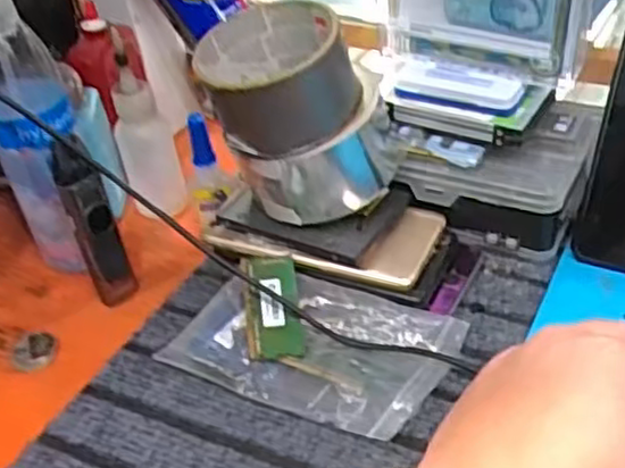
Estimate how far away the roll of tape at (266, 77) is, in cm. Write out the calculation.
Endpoints: (194, 75), (341, 27)
Real span ≈ 8.6 cm
Apparent span = sqrt((341 - 194)^2 + (75 - 27)^2) = 155 px
Focal length ≈ 800 px
Distance = focal length * real span / apparent span = 800 * 8.6 / 155 = 44.4 cm
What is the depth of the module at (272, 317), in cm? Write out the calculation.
Endpoints: (270, 258), (277, 359)
Real span ≈ 5.8 cm
Apparent span = sqrt((277 - 270)^2 + (359 - 258)^2) = 101 px
Distance = focal length * real span / apparent span = 800 * 5.8 / 101 = 45.9 cm
